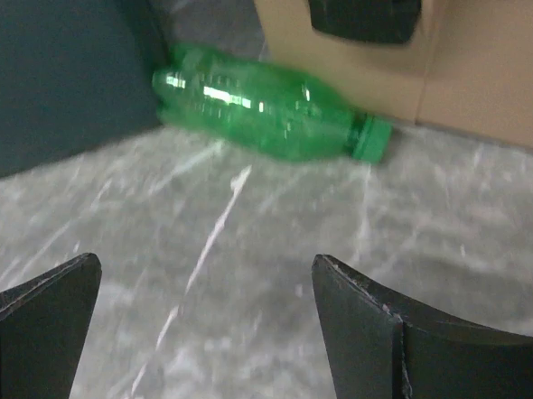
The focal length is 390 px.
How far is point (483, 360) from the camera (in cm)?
5.3
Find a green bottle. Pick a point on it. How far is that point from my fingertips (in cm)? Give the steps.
Where the fingertips would meet: at (206, 264), depth ≈ 14.9 cm
Green bottle: at (249, 101), depth ≈ 26.0 cm
Forward = object depth - fingertip depth = 26.0 - 14.9 = 11.1 cm
Right of the fingertips ≈ 2.5 cm
Down from the fingertips ≈ -9.4 cm
Distance = √(forward² + right² + down²) = √(11.1² + 2.5² + (-9.4)²) = 14.8 cm
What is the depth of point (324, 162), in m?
0.277
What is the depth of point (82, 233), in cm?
30.8
